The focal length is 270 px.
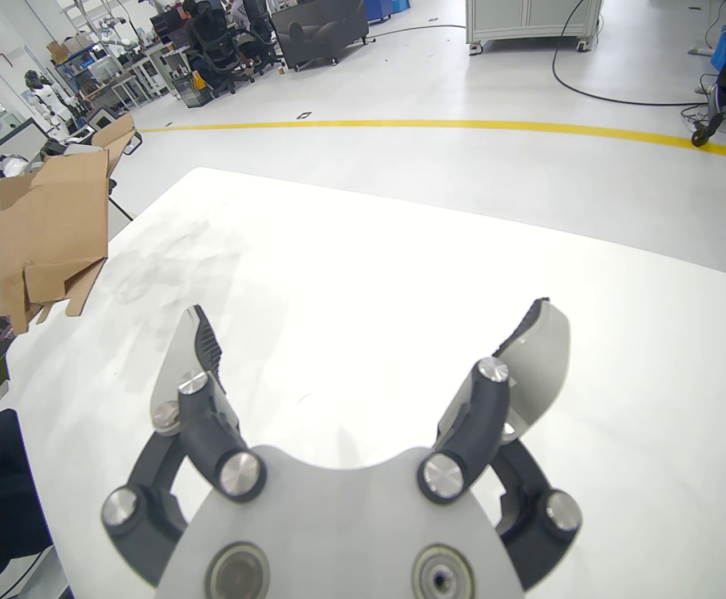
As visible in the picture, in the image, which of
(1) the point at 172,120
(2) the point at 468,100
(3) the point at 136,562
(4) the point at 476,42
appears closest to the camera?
(3) the point at 136,562

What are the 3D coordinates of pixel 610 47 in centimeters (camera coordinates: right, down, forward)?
(201.3, -185.7, 181.9)

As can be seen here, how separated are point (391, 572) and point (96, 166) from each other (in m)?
0.405

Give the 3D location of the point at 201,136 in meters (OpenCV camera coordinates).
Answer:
(-1.599, -1.570, 2.769)

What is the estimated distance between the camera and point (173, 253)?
50.0 cm

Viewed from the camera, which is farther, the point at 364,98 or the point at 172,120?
the point at 172,120

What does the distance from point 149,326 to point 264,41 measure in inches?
151.86

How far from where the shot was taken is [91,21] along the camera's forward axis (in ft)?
10.083

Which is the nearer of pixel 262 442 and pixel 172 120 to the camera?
pixel 262 442

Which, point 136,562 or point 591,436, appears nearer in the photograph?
point 136,562

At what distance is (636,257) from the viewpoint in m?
0.252

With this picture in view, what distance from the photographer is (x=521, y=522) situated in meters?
0.065

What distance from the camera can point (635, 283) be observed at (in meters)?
0.239

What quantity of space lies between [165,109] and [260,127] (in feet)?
7.837

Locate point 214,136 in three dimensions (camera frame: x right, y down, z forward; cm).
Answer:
(-139.8, -149.5, 265.6)

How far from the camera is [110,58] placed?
3245mm

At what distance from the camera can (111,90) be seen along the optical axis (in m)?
3.391

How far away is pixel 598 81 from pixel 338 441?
253.4 cm

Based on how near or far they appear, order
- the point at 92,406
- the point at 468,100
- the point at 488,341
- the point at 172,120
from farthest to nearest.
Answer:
the point at 172,120 → the point at 468,100 → the point at 92,406 → the point at 488,341

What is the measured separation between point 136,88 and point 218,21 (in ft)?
7.335

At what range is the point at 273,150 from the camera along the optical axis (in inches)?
83.83

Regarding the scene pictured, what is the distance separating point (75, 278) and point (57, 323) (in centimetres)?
39.1

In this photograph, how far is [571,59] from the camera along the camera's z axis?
1.830 meters
